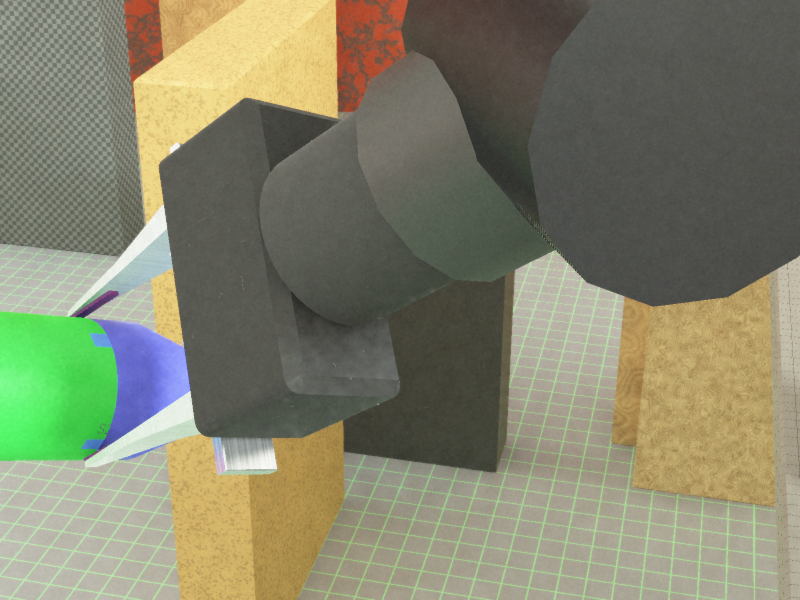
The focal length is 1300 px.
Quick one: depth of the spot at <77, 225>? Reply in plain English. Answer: Its depth is about 111.9 inches.
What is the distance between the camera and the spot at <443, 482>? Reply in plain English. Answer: I'd estimate 82.6 inches.
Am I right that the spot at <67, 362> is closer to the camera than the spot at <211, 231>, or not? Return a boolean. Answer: false
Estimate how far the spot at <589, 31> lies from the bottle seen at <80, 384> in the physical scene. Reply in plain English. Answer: Roughly 11.7 inches in a straight line.
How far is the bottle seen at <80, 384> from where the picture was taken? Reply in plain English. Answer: Around 20.4 inches.
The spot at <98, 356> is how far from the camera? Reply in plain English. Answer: Somewhere near 20.8 inches.
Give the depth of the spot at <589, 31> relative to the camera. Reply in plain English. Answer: Estimated at 11.5 inches.
